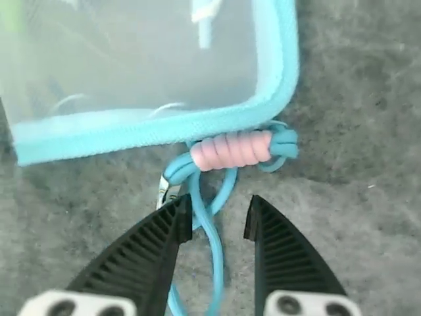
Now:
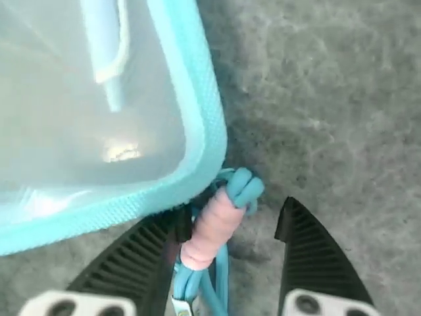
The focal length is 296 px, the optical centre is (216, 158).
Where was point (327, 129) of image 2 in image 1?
[411, 52]
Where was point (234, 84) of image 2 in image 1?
[324, 14]
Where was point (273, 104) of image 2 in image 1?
[359, 31]
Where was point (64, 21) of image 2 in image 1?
out of view
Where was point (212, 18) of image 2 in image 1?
out of view
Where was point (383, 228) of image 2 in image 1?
out of view
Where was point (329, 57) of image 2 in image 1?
out of view
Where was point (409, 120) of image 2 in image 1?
out of view
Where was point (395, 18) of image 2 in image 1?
out of view
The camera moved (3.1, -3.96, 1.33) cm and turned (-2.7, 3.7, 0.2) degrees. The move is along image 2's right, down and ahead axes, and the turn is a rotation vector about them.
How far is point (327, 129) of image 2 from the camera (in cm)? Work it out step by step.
Match in image 1: (411, 52)
Lens distortion: small
Without the rotation = (411, 52) rotated by (2.7, -3.7, -0.2) degrees = (387, 40)
Parallax in y = 40 - 129 = -89 px
Pixels from centre = 40 - 158 = -118 px
Depth = (focal length × move down - pixels from centre × move ahead) / parallax = (296 × (-3.96) - (-118) × 1.33) / (-89) = (-1172.16 - (-156.94)) / (-89) = -1015.22 / (-89) = 11.4 cm
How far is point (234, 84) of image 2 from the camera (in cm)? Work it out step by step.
Match in image 1: (324, 14)
Lens distortion: small
Without the rotation = (324, 14) rotated by (2.7, -3.7, -0.2) degrees = (305, -1)
Parallax in y = -1 - 84 = -85 px
Pixels from centre = -1 - 158 = -159 px
Depth = (focal length × move down - pixels from centre × move ahead) / parallax = (296 × (-3.96) - (-159) × 1.33) / (-85) = (-1172.16 - (-211.47)) / (-85) = -960.69 / (-85) = 11.3 cm
